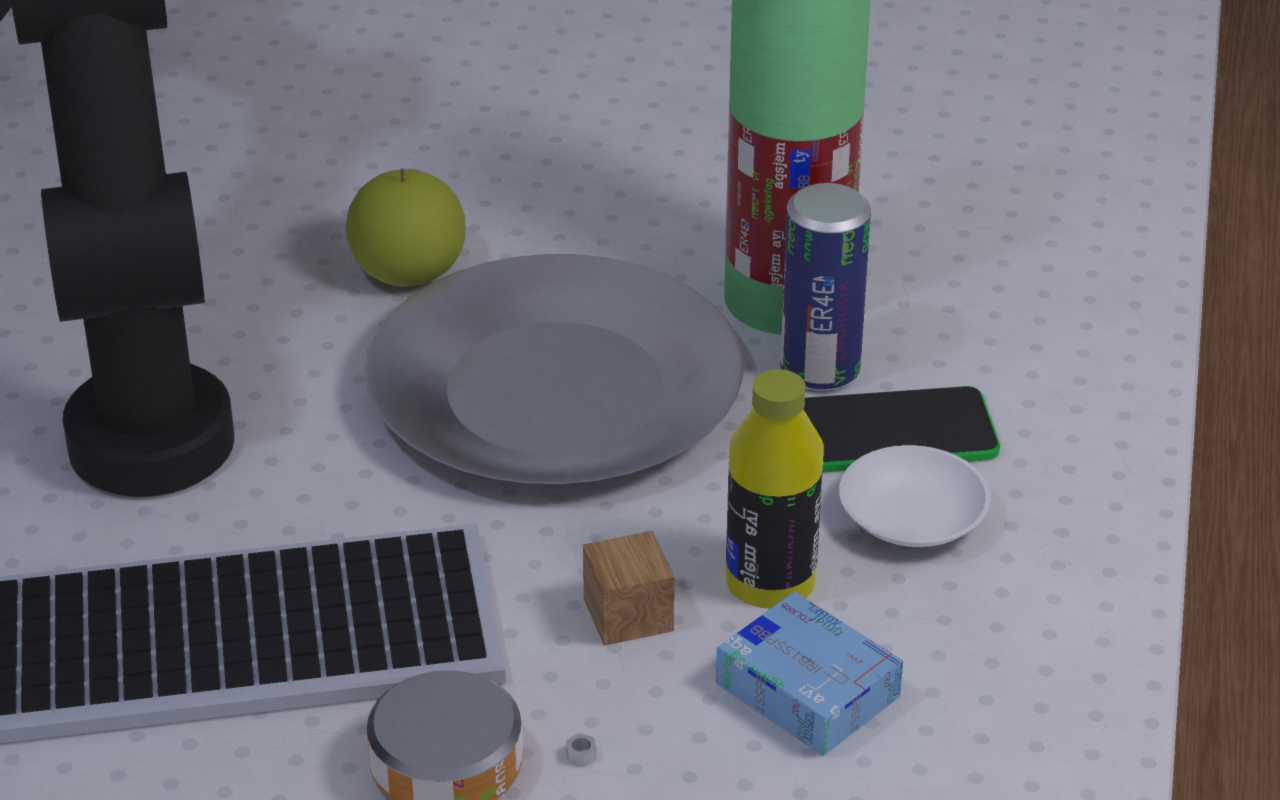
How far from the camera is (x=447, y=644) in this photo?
1.541 m

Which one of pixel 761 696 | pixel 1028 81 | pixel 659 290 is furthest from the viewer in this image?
pixel 1028 81

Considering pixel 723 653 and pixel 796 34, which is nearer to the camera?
pixel 723 653

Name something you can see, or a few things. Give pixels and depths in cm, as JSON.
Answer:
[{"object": "box", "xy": [809, 672], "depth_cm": 150.4}]

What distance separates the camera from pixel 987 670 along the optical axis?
154.9 cm

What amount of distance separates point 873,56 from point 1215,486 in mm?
1161

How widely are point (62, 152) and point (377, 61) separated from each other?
21.07 inches

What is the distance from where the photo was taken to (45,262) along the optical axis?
6.132 ft

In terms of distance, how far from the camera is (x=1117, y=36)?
83.25 inches

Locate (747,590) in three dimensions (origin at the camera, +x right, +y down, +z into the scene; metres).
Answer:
(0.064, 0.113, 1.587)

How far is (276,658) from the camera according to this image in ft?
5.033

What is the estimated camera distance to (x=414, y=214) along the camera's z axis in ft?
5.898

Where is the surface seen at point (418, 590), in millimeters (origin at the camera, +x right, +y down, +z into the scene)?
(-131, 112, 1577)

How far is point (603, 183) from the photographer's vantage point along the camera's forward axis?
1948 millimetres

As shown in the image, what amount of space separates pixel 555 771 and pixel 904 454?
1.097ft

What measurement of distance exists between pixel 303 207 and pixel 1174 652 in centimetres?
72.1

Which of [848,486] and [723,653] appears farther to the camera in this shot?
[848,486]

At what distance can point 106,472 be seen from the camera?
1657 millimetres
